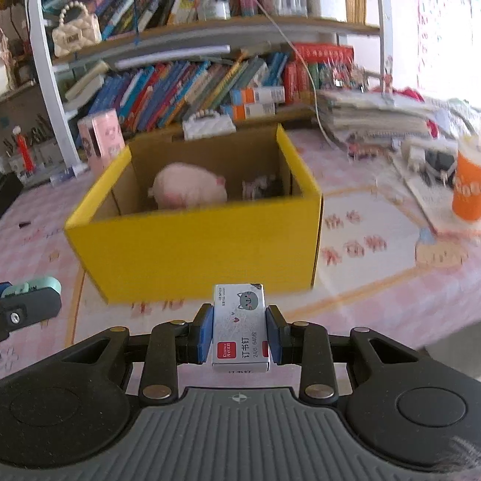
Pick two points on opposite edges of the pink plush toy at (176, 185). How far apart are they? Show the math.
Physical size ≈ 10.8 cm
Edges: (151, 189), (224, 179)
Size in pixels = √((224 − 151)² + (189 − 179)²) = 74 px
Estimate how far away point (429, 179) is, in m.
0.438
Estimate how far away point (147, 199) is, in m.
0.449
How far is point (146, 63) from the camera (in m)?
0.585
